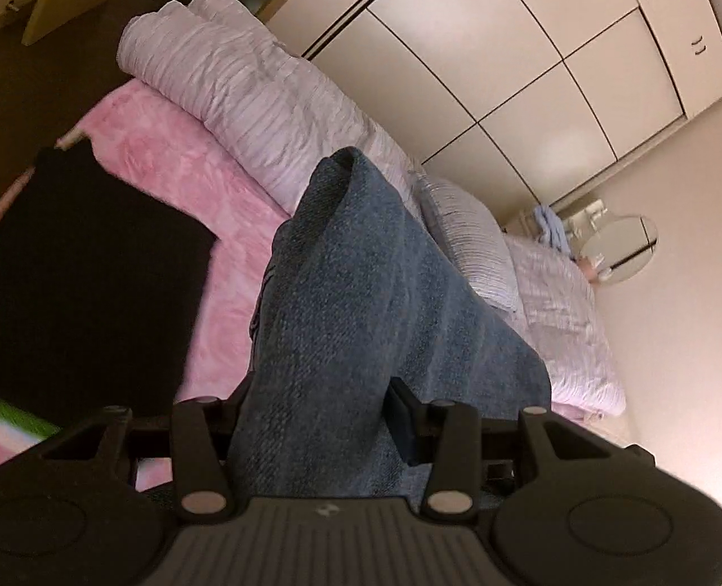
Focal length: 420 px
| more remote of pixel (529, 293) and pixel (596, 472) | pixel (529, 293) |
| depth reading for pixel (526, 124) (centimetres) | 207 |
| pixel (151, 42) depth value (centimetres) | 60 |
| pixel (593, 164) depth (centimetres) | 222 |
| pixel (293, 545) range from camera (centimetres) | 5 |
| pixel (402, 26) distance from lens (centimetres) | 170 |
